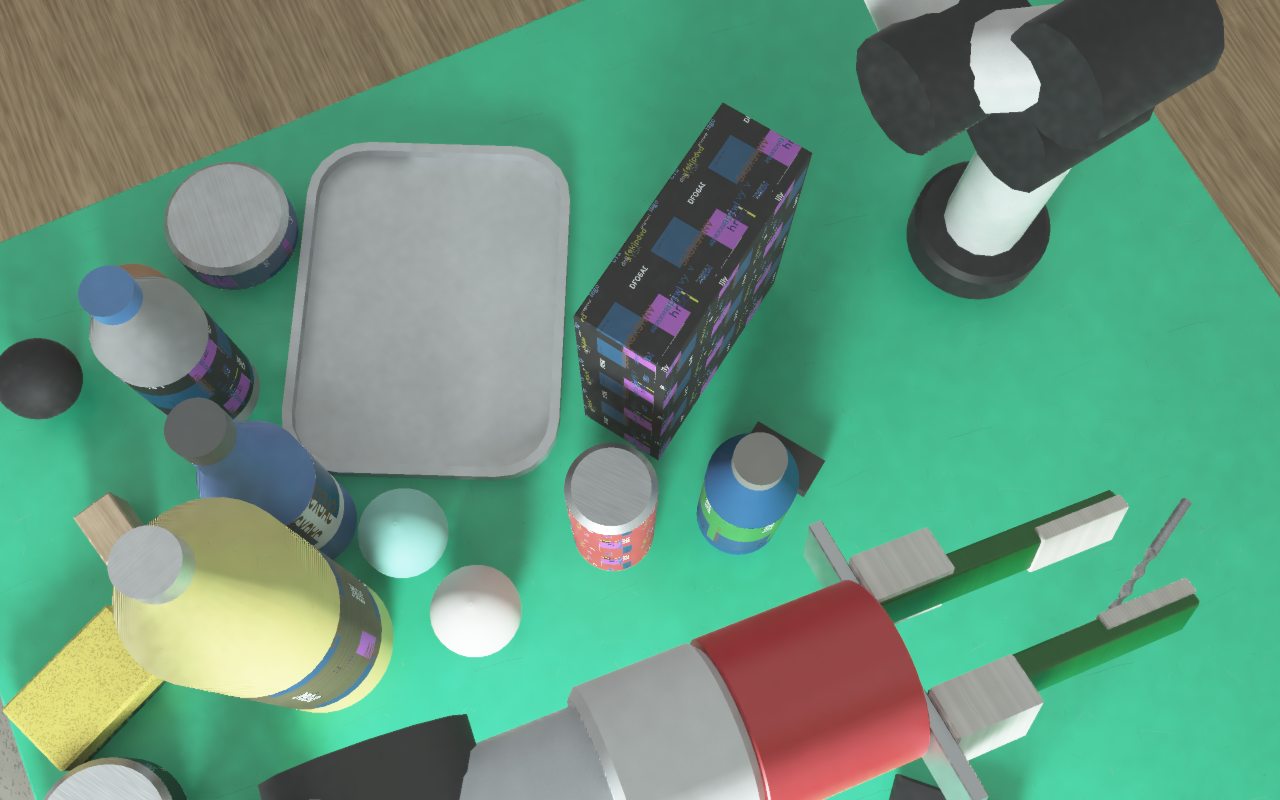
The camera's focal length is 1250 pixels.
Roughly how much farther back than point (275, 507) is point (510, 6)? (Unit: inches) 44.2
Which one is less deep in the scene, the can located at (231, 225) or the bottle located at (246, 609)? bottle
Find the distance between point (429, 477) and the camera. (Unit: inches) 32.6
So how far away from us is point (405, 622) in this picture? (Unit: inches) 31.6
